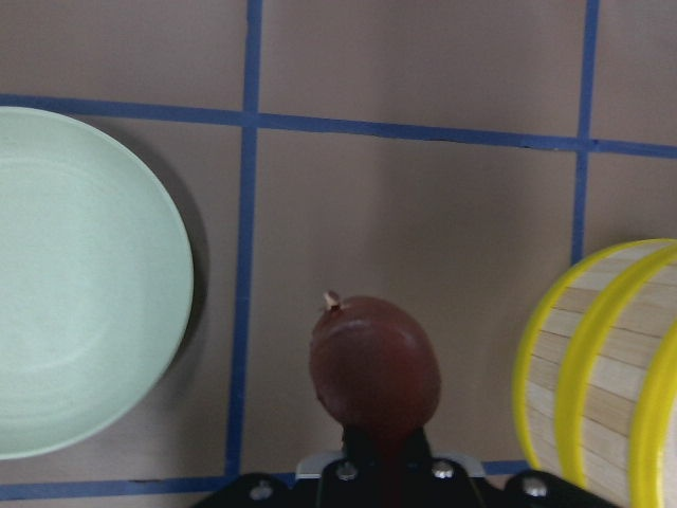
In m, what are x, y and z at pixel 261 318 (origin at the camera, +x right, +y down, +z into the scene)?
(-0.052, 0.041, 0.323)

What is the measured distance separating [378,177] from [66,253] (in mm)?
203

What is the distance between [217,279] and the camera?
12.49 inches

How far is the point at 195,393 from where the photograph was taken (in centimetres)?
31.6

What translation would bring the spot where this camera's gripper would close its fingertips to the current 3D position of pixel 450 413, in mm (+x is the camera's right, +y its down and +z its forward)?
(65, 54, 188)

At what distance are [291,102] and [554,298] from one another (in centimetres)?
22.8

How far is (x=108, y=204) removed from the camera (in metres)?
0.301

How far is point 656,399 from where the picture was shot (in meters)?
0.240

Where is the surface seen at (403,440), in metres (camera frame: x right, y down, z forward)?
(0.017, 0.050, 0.134)

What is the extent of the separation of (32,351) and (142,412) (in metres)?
0.075

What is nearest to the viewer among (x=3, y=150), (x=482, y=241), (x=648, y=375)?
(x=648, y=375)

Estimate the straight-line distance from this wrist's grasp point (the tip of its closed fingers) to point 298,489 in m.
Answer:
0.050

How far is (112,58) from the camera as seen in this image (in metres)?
0.305

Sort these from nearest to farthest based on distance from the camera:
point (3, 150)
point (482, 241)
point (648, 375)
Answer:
1. point (648, 375)
2. point (3, 150)
3. point (482, 241)

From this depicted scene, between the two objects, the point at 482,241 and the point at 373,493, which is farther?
the point at 482,241

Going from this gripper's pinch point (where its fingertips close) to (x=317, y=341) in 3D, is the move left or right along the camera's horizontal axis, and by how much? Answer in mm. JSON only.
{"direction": "left", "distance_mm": 19}

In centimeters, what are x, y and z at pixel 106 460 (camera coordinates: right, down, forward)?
(-14.7, 12.9, 30.7)

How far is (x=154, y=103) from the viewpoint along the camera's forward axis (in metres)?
0.310

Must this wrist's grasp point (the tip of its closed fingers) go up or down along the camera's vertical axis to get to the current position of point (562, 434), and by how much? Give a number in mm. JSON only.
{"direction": "down", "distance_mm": 51}

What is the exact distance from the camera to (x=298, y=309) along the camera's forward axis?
0.327m

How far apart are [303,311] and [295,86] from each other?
0.150 meters

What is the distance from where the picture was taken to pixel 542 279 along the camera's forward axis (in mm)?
360

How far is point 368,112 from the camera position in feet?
1.097

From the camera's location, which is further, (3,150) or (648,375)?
(3,150)

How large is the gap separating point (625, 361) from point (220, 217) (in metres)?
0.251

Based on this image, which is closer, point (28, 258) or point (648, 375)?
point (648, 375)

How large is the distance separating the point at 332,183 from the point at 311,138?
0.033 m
